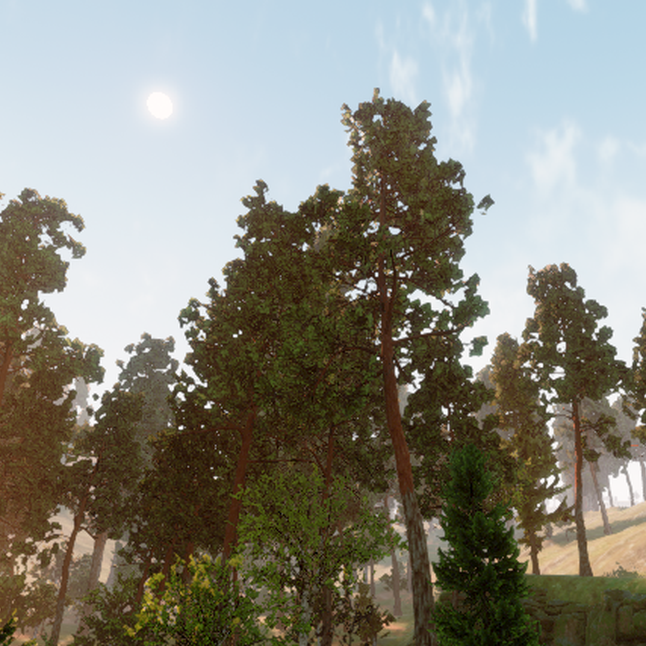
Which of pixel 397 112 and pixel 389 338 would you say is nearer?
pixel 389 338

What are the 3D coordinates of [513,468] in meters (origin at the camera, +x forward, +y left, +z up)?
(38.48, -16.17, -12.34)

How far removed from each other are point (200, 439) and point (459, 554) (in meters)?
29.4

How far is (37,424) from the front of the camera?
52197 millimetres

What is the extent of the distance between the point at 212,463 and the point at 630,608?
33.3m

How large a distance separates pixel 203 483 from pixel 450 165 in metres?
35.0

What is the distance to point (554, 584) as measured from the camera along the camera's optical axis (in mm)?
36360

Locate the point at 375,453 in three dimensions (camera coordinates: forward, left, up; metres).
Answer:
(46.65, -5.38, -13.05)

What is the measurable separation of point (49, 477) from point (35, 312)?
1879 centimetres

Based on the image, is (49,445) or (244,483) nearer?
(244,483)

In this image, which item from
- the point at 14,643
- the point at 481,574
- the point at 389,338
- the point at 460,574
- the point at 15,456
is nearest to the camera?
the point at 481,574

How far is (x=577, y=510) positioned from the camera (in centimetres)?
4038

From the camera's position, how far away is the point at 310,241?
3833 centimetres

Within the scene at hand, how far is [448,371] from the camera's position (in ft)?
136

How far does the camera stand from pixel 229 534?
37.7 m

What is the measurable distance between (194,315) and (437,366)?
20853mm

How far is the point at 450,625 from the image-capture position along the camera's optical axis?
57.4 ft

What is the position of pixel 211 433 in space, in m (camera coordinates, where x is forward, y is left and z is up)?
(43.21, 9.72, -9.98)

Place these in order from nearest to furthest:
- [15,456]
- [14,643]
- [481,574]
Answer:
[481,574] → [15,456] → [14,643]

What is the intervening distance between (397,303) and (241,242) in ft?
51.0

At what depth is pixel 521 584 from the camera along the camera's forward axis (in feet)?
60.3

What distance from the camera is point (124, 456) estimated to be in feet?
178
